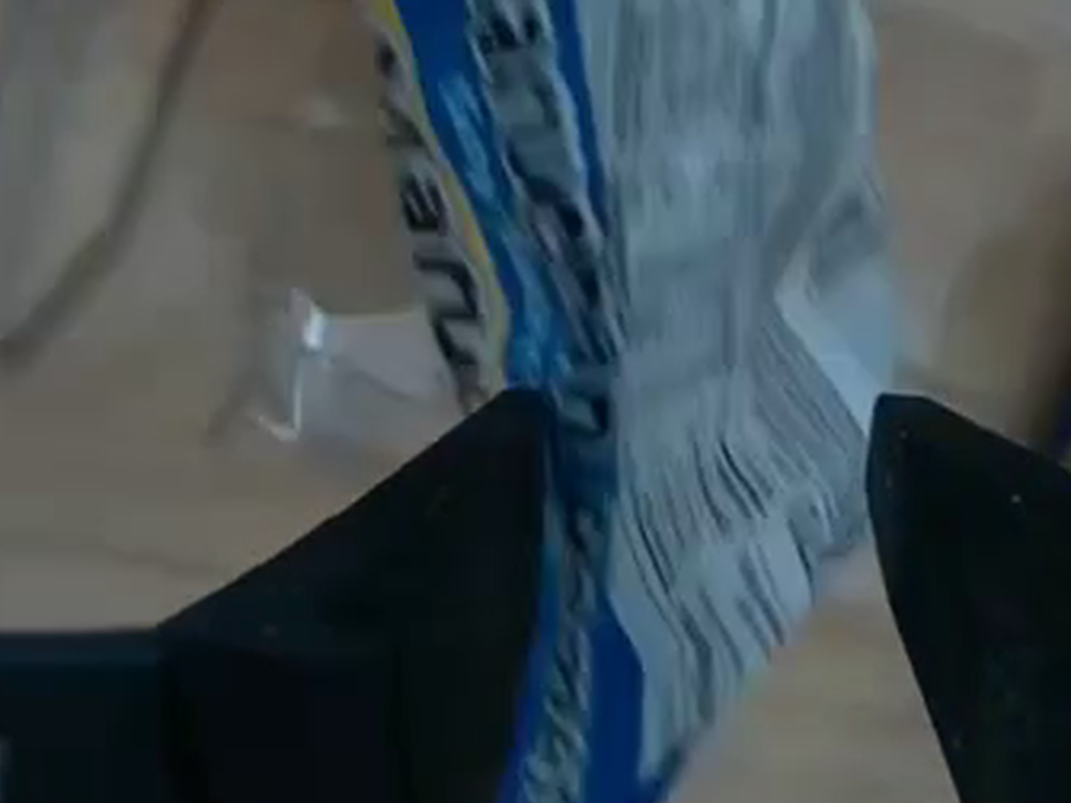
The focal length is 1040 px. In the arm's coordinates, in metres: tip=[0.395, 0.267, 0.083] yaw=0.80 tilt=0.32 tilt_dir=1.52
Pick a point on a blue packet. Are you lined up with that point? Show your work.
Blue packet: pixel (618, 222)
Going straight down, the gripper lands at: (684, 408)
Offset right in the picture ≈ -0.008 m
Offset up in the picture ≈ 0.023 m
Picture right, in the arm's axes = (cos(yaw), sin(yaw)) = (cos(0.80), sin(0.80)) = (0.697, 0.717)
Picture up, in the arm's axes = (-sin(yaw), cos(yaw)) = (-0.717, 0.697)
Move = offset right · picture right + offset up · picture up = -0.008 · (0.697, 0.717) + 0.023 · (-0.717, 0.697) = (-0.022, 0.010) m
New position = tip + move = (0.395, 0.267) + (-0.022, 0.010) = (0.373, 0.277) m
Distance to move = √((-0.022)² + 0.010²) = 0.024 m
Lined up (within 0.02 m)? 0.024 ≥ 0.02, so no
